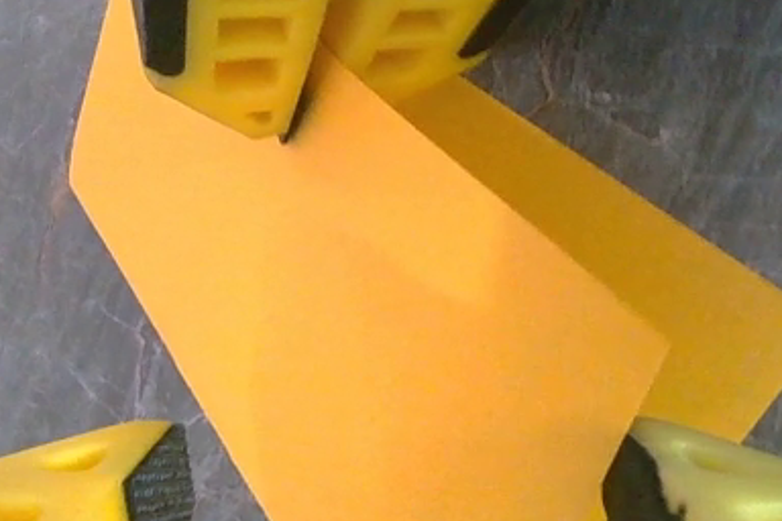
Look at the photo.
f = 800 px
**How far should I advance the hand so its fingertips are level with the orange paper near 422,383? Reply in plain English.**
The orange paper near 422,383 is 0.023 m ahead.

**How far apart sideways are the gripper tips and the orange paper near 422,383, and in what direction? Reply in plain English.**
Roughly 0.006 m right.

